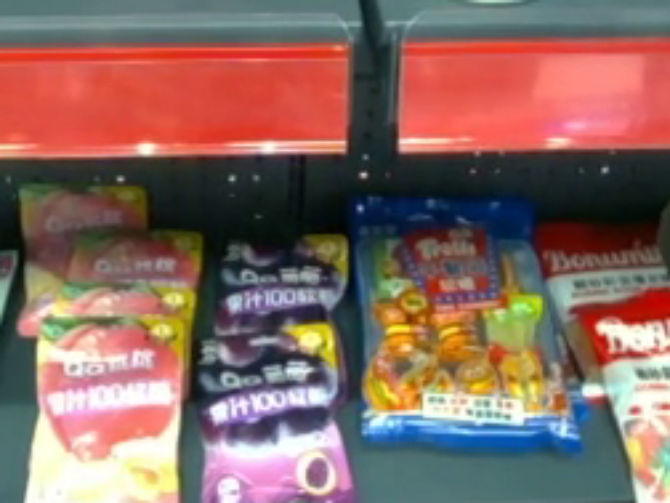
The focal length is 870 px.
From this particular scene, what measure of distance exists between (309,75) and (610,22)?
4.42 inches

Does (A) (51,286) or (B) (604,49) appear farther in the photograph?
(A) (51,286)

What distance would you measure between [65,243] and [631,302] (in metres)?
0.472

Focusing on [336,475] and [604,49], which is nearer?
[604,49]

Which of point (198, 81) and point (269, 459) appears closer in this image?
point (198, 81)

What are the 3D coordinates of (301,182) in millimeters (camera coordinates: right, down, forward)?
(-29, -61, 778)

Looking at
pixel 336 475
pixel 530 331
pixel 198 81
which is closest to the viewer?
pixel 198 81

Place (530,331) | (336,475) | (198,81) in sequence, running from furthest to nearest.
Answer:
(530,331)
(336,475)
(198,81)

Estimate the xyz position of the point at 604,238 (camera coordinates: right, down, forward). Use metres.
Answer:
(0.235, -0.012, 0.792)

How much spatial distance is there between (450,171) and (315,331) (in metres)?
0.200

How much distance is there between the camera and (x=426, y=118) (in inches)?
13.01

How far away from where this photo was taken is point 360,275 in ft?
2.415

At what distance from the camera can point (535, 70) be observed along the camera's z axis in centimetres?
32.8

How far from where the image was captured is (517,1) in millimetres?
339

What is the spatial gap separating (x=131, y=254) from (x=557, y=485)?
1.255ft

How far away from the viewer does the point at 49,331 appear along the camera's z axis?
0.677 metres

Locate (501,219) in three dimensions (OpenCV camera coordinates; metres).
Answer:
(0.145, -0.028, 0.786)

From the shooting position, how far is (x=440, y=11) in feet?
1.099

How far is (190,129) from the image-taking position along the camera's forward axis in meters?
0.321

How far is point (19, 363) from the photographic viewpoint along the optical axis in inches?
27.90

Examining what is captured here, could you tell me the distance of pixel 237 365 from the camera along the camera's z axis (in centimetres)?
69.5

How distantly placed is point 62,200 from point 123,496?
270mm

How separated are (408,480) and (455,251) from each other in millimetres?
204
